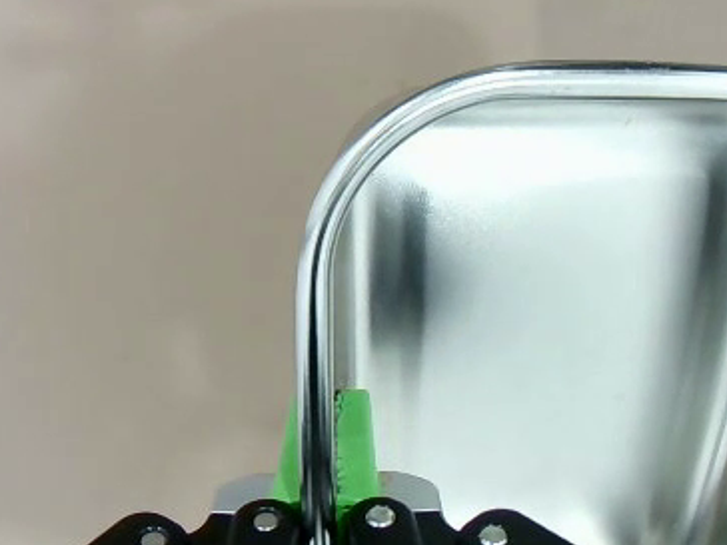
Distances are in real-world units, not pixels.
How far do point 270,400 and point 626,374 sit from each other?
18.4 cm

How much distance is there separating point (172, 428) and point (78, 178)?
5.21 inches

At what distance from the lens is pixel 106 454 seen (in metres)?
0.353

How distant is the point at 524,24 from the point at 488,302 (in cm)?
15.8

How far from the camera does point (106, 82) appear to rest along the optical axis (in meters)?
0.300

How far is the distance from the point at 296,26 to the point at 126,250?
12.8cm

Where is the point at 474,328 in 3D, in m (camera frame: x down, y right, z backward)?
(0.017, 0.033, -0.215)

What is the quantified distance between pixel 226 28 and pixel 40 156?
0.103 meters

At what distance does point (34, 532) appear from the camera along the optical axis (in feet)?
1.197

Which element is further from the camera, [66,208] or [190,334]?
[190,334]

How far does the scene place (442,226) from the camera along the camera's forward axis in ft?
0.664

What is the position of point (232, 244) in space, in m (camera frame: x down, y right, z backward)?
(-0.013, -0.060, -0.327)

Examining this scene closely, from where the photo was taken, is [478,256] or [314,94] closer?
[478,256]

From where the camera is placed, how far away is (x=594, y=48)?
0.315 metres

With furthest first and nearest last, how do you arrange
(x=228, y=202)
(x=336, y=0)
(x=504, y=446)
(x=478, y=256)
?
(x=228, y=202)
(x=336, y=0)
(x=504, y=446)
(x=478, y=256)

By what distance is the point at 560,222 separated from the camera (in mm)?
206

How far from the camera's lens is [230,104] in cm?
30.8

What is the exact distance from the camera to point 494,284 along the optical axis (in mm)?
211

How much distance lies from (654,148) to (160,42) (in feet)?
0.686

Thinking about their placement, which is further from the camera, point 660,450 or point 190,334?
point 190,334

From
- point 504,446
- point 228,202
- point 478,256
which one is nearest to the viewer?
point 478,256

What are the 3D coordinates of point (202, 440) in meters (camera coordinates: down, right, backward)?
(0.085, -0.081, -0.356)

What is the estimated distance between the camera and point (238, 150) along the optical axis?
1.032 ft
